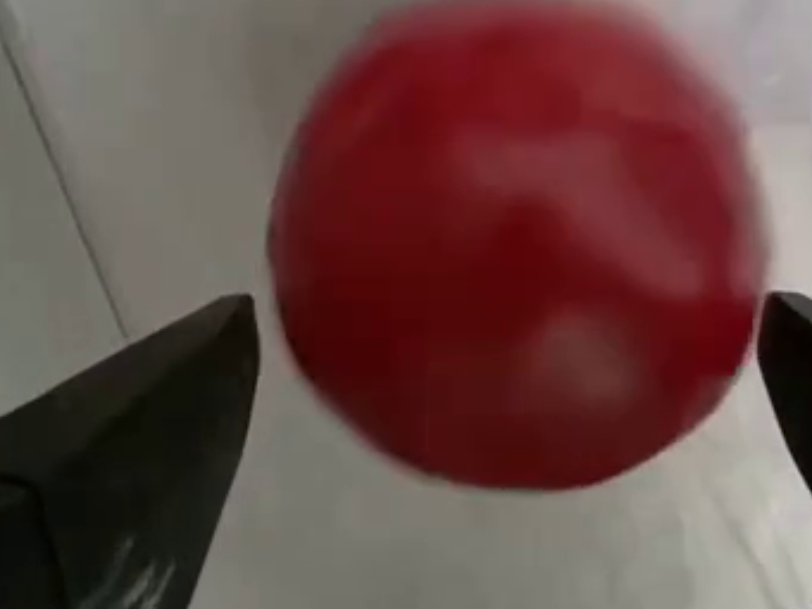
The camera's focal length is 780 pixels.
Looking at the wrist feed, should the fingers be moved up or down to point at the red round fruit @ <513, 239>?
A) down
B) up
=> B
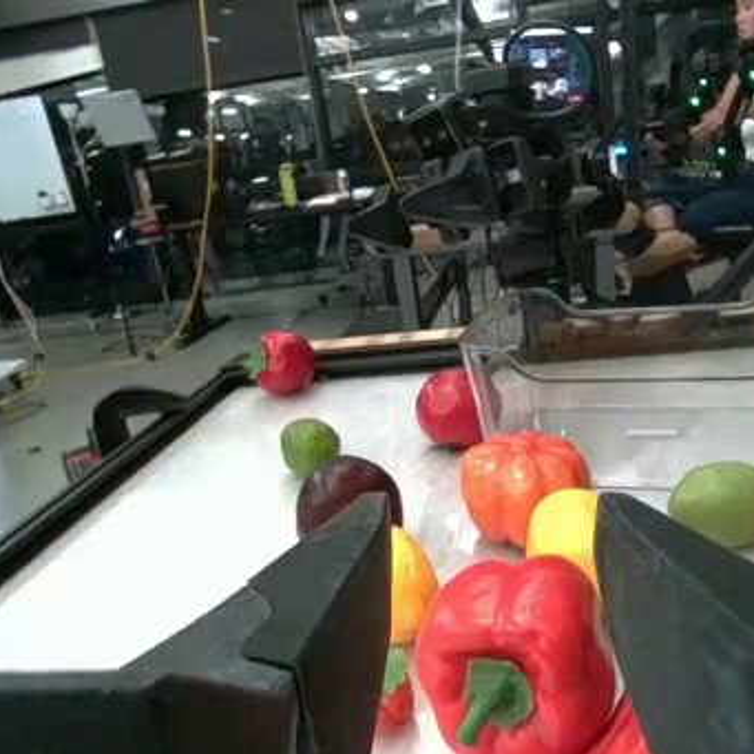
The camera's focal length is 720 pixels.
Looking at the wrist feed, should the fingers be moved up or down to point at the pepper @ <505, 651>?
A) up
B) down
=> B
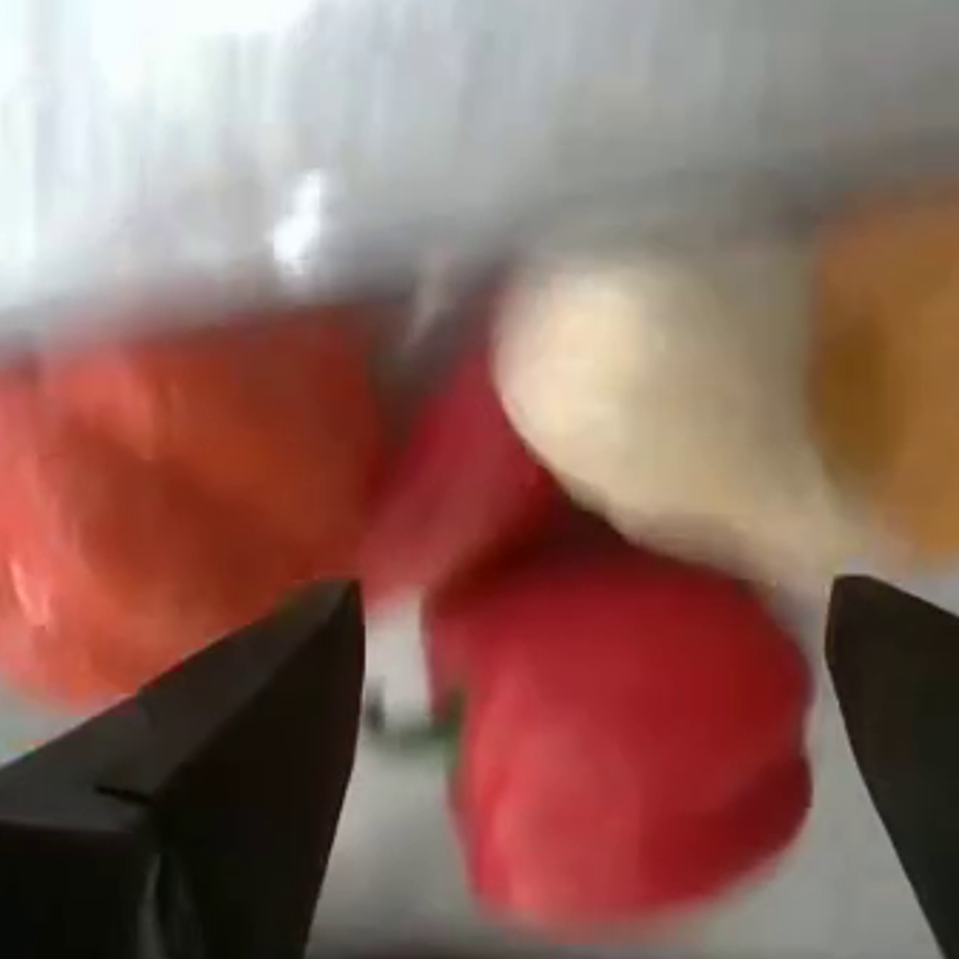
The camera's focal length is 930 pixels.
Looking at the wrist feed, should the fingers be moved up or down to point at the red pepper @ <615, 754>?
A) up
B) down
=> B
